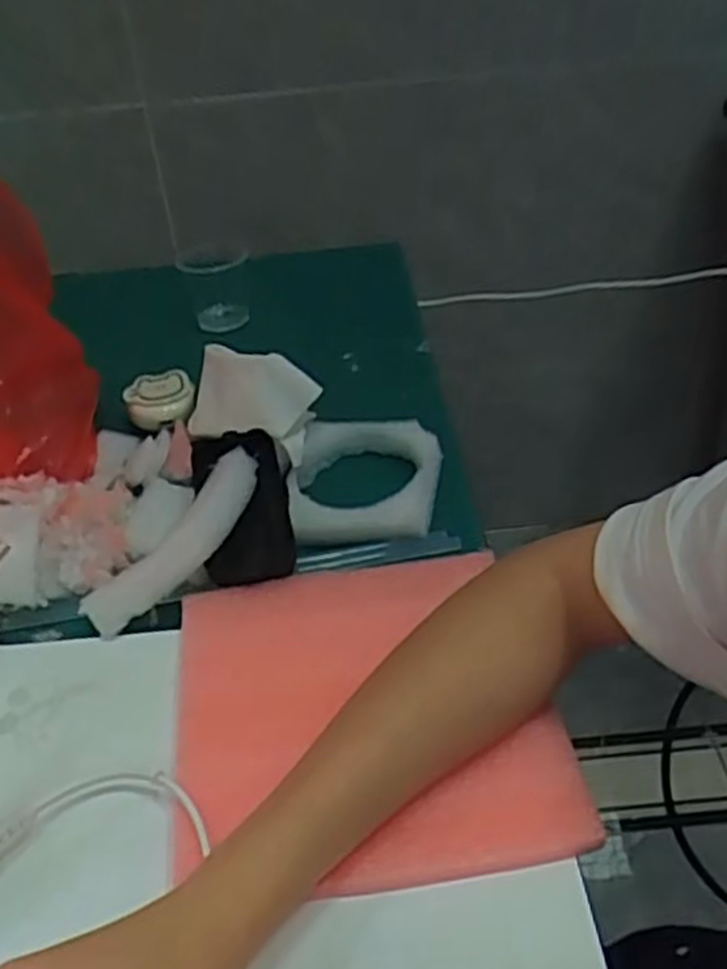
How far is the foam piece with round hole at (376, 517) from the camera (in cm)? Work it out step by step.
Opposite edges: (287, 482), (438, 482)
Real size ≈ 9.5 cm
Size in pixels = 438 - 287 = 151 px
Focal length ≈ 870 px
Depth = focal length × real size / size in pixels = 870 × 9.5 / 151 = 54.7 cm
